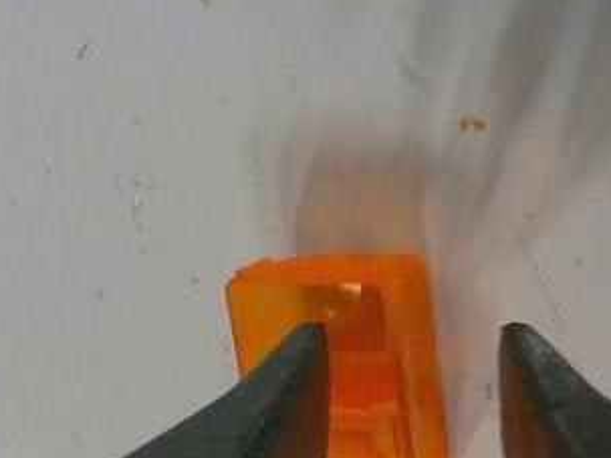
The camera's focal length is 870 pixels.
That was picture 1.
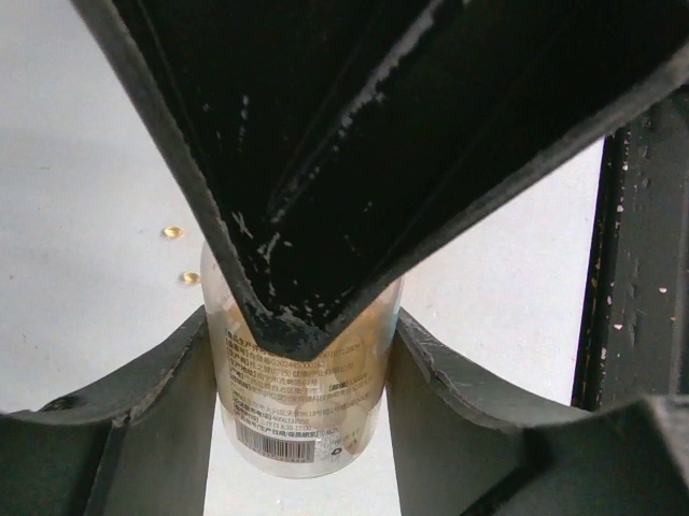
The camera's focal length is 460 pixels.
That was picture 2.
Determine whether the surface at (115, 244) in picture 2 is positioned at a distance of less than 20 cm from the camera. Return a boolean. false
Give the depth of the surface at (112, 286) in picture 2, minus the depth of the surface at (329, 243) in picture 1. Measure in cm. 17.5
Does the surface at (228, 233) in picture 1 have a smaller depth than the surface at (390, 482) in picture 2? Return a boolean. false
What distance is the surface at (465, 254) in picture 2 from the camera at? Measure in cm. 34.3
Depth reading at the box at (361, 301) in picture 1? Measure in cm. 17.1
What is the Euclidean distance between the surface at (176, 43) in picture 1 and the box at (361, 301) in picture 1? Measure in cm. 7.7
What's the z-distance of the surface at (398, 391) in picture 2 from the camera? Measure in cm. 8.1
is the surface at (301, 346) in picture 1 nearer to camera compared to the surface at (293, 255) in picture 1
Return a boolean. true
